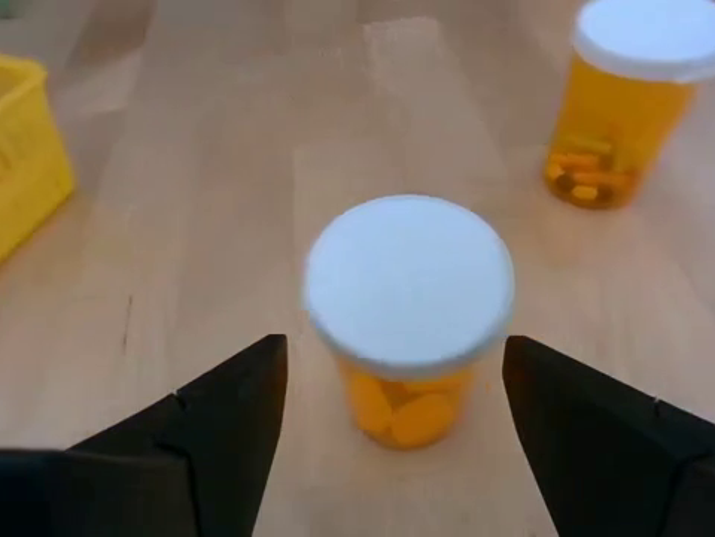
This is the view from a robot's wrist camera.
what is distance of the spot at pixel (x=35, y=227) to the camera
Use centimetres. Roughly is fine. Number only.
21

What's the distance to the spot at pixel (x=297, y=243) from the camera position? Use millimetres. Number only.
198

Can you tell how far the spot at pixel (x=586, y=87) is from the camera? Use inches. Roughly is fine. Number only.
7

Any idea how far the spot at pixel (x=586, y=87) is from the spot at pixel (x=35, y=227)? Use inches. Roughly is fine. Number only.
9

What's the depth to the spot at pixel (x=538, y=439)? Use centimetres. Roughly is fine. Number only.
9

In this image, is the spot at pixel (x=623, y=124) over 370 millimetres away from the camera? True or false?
false

